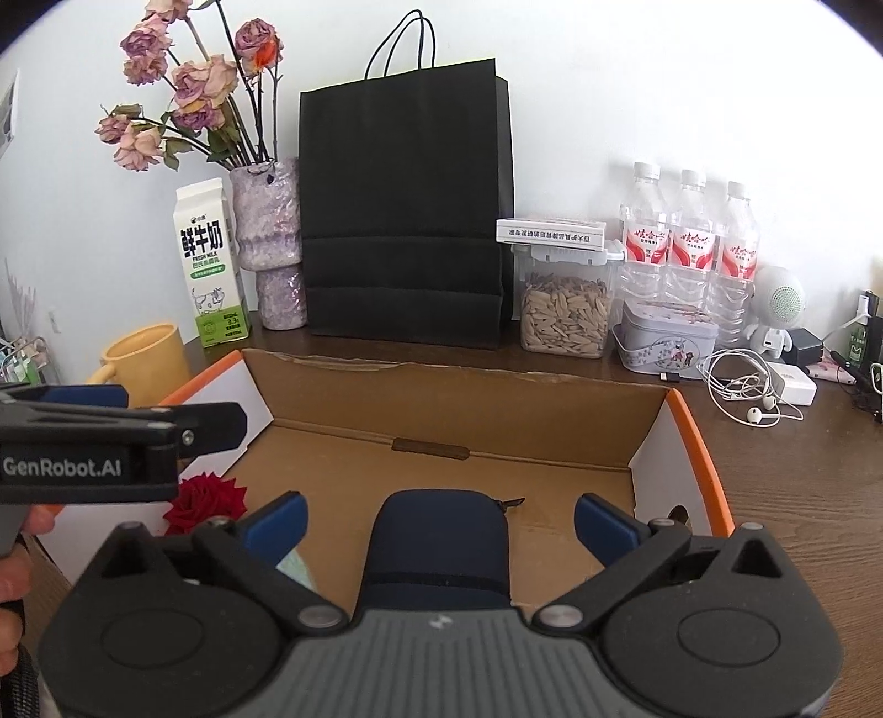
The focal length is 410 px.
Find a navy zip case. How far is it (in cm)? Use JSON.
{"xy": [439, 547], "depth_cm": 18.7}
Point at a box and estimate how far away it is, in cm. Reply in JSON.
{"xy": [442, 373], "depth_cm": 27.1}
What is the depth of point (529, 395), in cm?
26.2
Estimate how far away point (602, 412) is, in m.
0.253
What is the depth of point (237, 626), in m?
0.049
